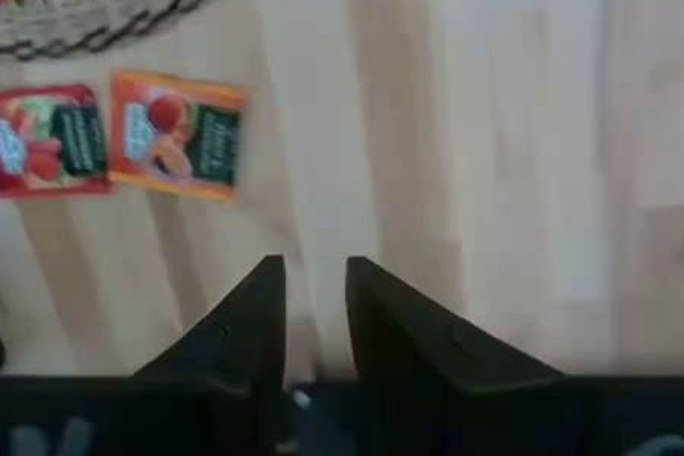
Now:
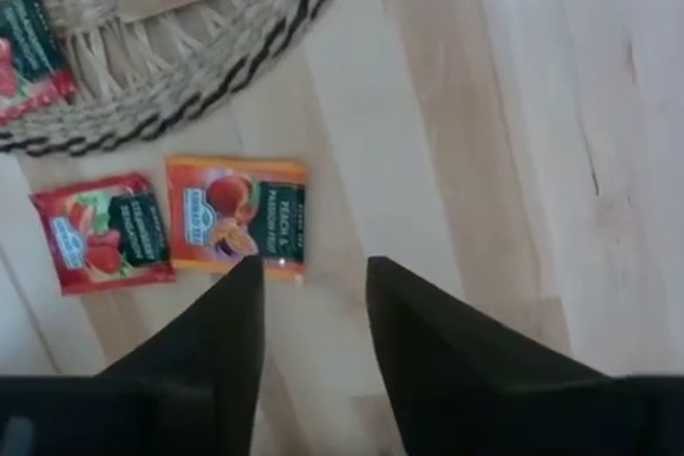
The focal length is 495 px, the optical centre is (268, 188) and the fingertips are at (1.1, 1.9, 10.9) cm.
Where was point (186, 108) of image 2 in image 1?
[135, 23]
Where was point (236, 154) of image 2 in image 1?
[179, 74]
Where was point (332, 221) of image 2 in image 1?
[263, 149]
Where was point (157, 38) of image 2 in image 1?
out of view
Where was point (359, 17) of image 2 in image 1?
out of view
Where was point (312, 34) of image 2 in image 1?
out of view
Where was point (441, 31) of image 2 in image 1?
out of view
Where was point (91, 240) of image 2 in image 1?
[32, 147]
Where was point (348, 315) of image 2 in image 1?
[271, 240]
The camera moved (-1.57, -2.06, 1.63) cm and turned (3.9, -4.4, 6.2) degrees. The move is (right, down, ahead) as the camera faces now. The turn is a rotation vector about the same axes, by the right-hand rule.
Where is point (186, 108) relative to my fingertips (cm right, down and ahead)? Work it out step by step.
Match in image 1: (135, 23)
Lens distortion: small
With the camera's turn undone = (135, 23) rotated by (-3.9, 4.4, -6.2) degrees = (163, 75)
Shift in y = 75 − 108 = -33 px
Pixels from centre = 75 − 188 = -113 px
Depth = (focal length × move down − pixels from centre × move ahead) / shift = (495 × (-2.06) − (-113) × 1.63) / (-33) = (-1019.7 − (-184.19)) / (-33) = -835.51 / (-33) = 25.3 cm
Right of the camera = (x − centre x) × depth / focal length = (186 − 268) × 25.3 / 495 = -4.2 cm
Down from the camera = (y − centre y) × depth / focal length = (108 − 188) × 25.3 / 495 = -4.1 cm
Offset = (right, down, depth) − fingertips = (-4.2, -4.1, 25.3) − (1.1, 1.9, 10.9) = (-5.3, -6.0, 14.4) cm
If I closed now, would that point be between the fingertips? no
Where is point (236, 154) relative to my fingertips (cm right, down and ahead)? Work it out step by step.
Match in image 1: (179, 74)
Lens distortion: small
With the camera's turn undone = (179, 74) rotated by (-3.9, 4.4, -6.2) degrees = (209, 118)
Shift in y = 118 − 154 = -36 px
Pixels from centre = 118 − 188 = -70 px
Depth = (focal length × move down − pixels from centre × move ahead) / shift = (495 × (-2.06) − (-70) × 1.63) / (-36) = (-1019.7 − (-114.1)) / (-36) = -905.6 / (-36) = 25.2 cm
Right of the camera = (x − centre x) × depth / focal length = (236 − 268) × 25.2 / 495 = -1.6 cm
Down from the camera = (y − centre y) × depth / focal length = (154 − 188) × 25.2 / 495 = -1.7 cm
Offset = (right, down, depth) − fingertips = (-1.6, -1.7, 25.2) − (1.1, 1.9, 10.9) = (-2.7, -3.6, 14.3) cm
If I closed now, would that point be between the fingertips? no
